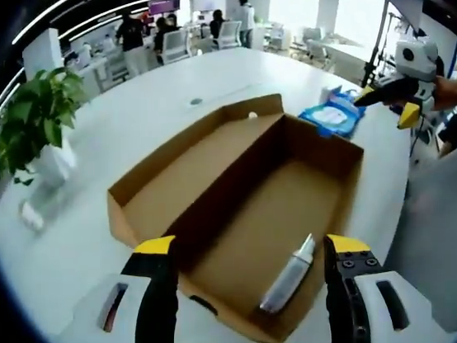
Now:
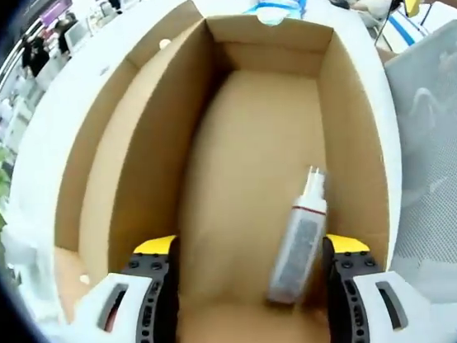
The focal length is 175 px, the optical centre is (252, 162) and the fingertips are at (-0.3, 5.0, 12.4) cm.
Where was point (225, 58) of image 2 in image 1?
[288, 146]
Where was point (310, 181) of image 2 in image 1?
[307, 243]
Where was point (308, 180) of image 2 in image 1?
[305, 242]
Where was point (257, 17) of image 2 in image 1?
[317, 129]
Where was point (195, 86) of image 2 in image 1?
[262, 160]
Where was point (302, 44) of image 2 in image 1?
[340, 155]
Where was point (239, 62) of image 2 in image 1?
[296, 151]
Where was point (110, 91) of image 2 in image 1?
[198, 128]
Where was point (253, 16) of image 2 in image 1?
[314, 127]
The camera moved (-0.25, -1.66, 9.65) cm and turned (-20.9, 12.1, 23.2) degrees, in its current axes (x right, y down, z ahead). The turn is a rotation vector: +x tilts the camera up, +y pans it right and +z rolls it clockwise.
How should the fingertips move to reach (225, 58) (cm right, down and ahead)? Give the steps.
Same point in image 1: (288, 146)
Lens distortion: too large to triangulate
Depth ~ 20.2 cm
Right of the camera ~ -3.6 cm
Down from the camera ~ -13.8 cm
Offset = (right, down, depth) - fingertips = (-3.6, -13.8, 20.2) - (-0.3, 5.0, 12.4) = (-3.3, -18.8, 7.8) cm
Between the fingers? no
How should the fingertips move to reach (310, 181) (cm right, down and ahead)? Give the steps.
Same point in image 1: (307, 243)
Lens distortion: too large to triangulate
Depth ~ 14.7 cm
Right of the camera ~ 5.1 cm
Down from the camera ~ 1.7 cm
Offset = (right, down, depth) - fingertips = (5.1, 1.7, 14.7) - (-0.3, 5.0, 12.4) = (5.4, -3.3, 2.3) cm
Between the fingers? no
